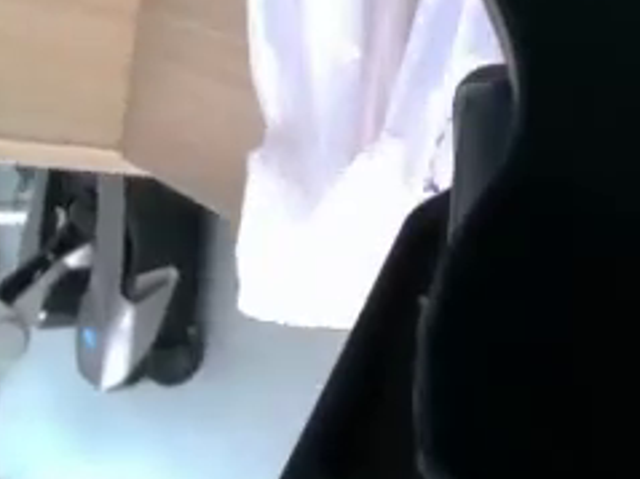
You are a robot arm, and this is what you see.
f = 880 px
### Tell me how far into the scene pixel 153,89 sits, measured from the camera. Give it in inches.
I'd estimate 29.6in.

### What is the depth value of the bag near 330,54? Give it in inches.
Estimated at 19.1in.

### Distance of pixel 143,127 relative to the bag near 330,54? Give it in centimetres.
They're about 31.4cm apart.

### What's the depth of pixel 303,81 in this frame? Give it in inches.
Roughly 19.1in.

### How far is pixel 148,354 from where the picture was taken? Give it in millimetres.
It's 2118mm away.

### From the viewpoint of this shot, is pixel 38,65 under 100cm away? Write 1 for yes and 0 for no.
1

